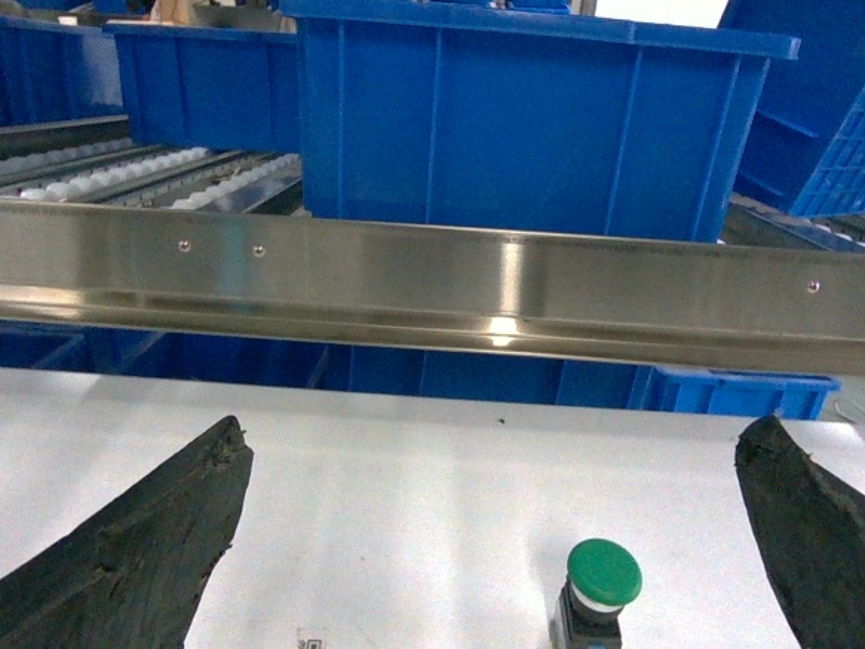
Q1. side-to-side offset of the green button from fingertips
A1. The left/right displacement of the green button relative to the tool tip is 7.5 centimeters to the right.

Q2. which way in the cam pic up or down so the jaws face the green button
A2. To line up on the green button, the camera view shows the gripper should go down.

Q3. How far forward along the gripper's pointing direction does the green button sit relative to the gripper's fingertips?
A3. Along where the gripper points, the separation between its tips and the green button is 12.5 centimeters.

